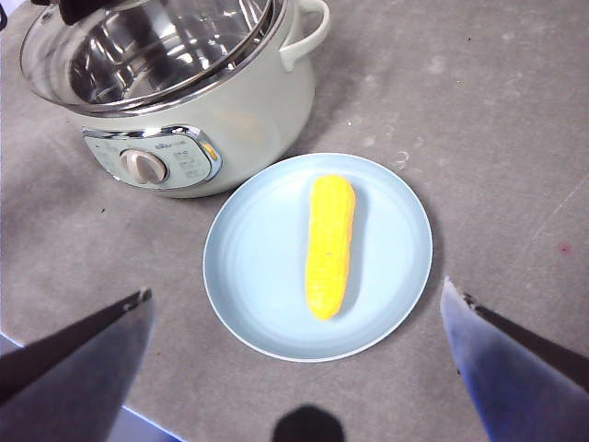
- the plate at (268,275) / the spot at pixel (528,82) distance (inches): 13.1
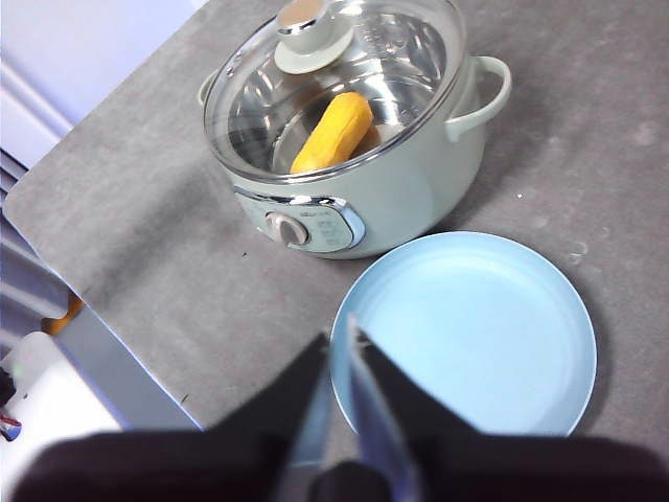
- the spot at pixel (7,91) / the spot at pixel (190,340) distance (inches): 45.9
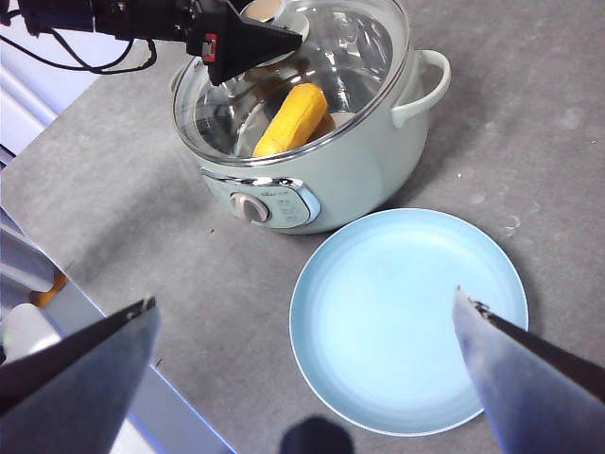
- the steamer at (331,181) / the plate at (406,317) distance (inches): 5.4
